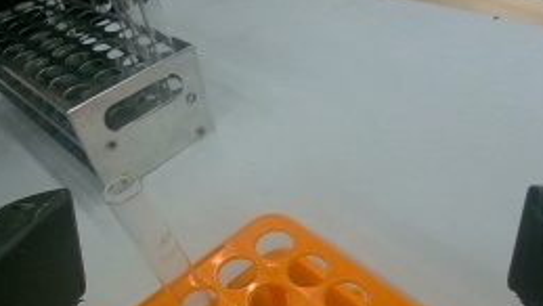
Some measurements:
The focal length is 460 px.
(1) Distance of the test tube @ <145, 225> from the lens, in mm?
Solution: Somewhere near 158 mm.
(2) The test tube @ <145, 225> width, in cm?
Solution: roughly 1.2 cm
